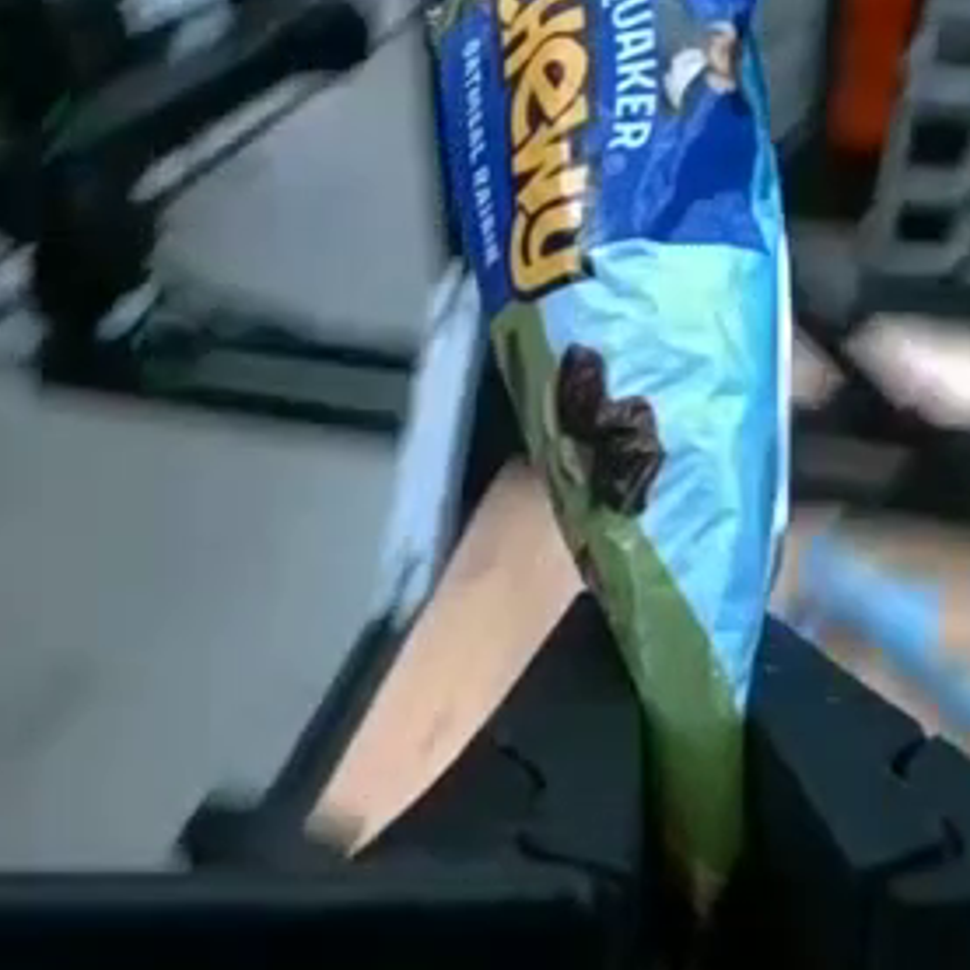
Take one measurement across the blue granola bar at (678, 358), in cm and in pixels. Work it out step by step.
True size ~ 2.2 cm
Edge pixels: (502, 377), (784, 348)
Size in the image = sqrt((784 - 502)**2 + (377 - 348)**2) = 283 px
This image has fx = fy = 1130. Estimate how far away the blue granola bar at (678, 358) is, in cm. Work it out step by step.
Distance = focal length * true size / size in the image = 1130 * 2.2 / 283 = 8.8 cm
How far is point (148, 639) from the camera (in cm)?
155.2
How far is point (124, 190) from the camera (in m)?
0.597
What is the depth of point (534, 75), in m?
0.092
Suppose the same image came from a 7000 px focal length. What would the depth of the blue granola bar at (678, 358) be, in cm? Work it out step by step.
Distance = focal length * true size / size in the image = 7000 * 2.2 / 283 = 54.4 cm
